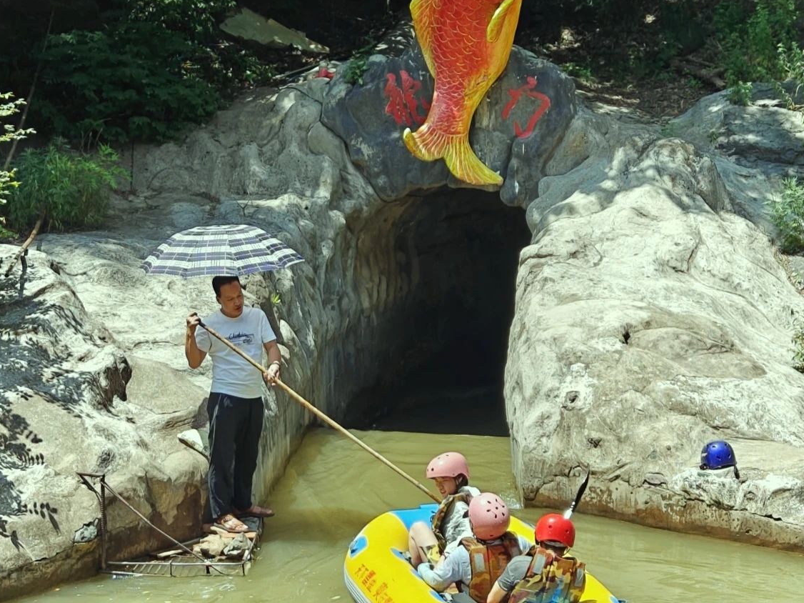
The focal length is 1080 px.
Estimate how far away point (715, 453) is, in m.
7.371
